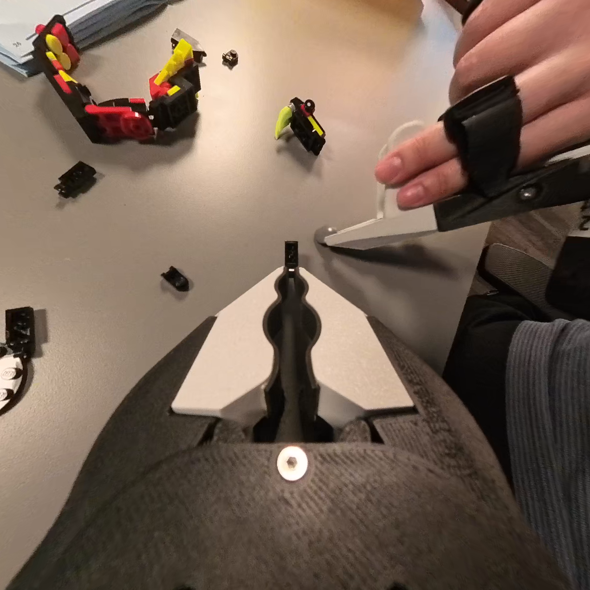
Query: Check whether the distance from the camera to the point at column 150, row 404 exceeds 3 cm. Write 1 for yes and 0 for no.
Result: 1
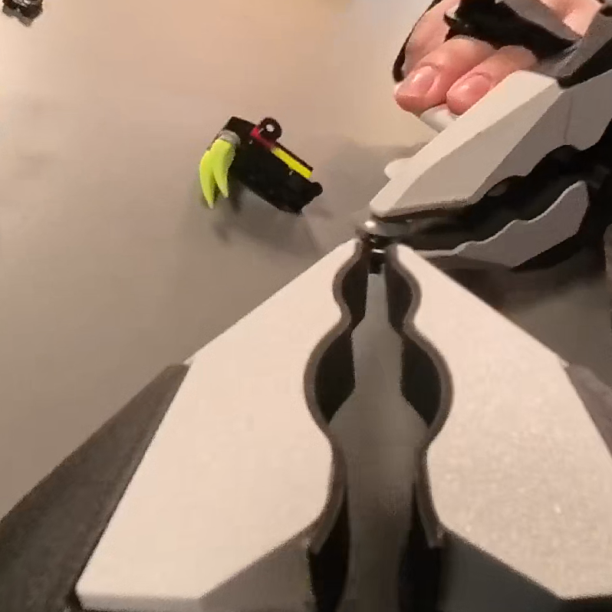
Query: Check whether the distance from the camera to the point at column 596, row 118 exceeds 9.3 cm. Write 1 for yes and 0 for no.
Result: 1
